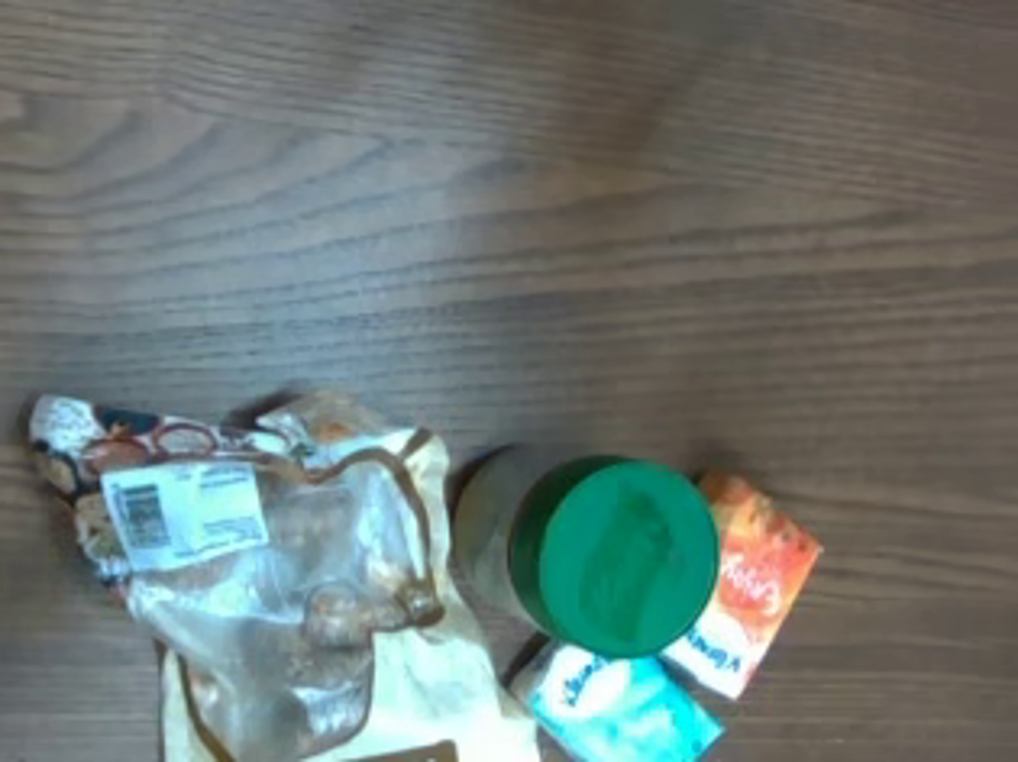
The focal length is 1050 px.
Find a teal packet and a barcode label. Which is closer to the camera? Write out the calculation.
Teal packet: at (628, 724), depth ≈ 40.8 cm
Barcode label: at (182, 505), depth ≈ 34.6 cm
Depths: 34.6 < 40.8
Closer to the camera: barcode label
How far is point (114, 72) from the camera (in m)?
0.369
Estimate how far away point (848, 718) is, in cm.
47.0
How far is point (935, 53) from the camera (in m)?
0.450
